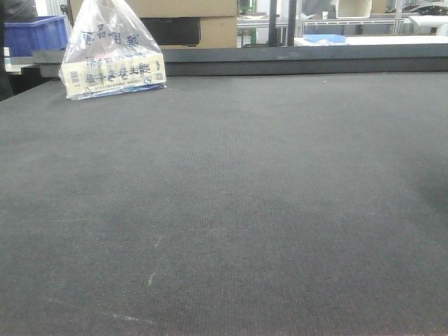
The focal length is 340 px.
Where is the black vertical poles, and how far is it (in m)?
(272, 19), 2.049 m
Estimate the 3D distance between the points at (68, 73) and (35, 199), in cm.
49.3
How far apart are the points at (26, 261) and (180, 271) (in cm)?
12.8
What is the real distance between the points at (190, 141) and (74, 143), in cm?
18.3
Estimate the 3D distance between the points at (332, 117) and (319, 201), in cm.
31.3
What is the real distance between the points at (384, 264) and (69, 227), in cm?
28.1
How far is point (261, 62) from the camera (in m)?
1.02
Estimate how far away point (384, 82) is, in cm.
89.6
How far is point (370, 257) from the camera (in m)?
0.28
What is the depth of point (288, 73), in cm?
102.6
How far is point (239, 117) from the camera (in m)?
0.66
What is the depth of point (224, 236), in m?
0.31
